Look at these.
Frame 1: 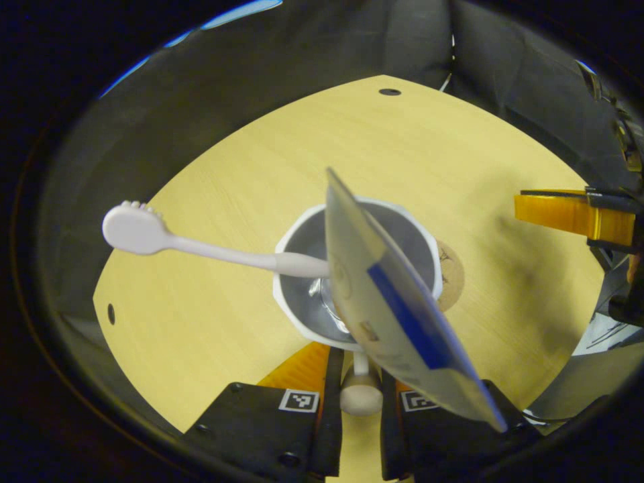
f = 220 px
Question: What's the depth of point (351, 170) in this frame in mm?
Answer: 290

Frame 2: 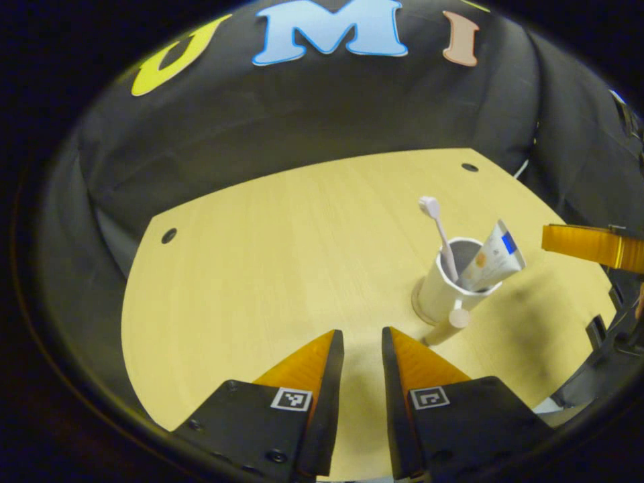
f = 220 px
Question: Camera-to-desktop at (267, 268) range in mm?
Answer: 377

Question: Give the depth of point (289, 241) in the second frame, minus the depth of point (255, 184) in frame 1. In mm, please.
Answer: 90

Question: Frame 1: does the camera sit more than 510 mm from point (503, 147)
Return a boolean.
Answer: false

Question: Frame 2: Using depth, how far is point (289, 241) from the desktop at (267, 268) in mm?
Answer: 76

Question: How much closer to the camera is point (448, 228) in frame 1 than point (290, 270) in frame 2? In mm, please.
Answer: 144

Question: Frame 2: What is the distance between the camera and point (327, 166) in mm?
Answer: 591

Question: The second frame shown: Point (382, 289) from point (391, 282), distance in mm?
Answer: 21

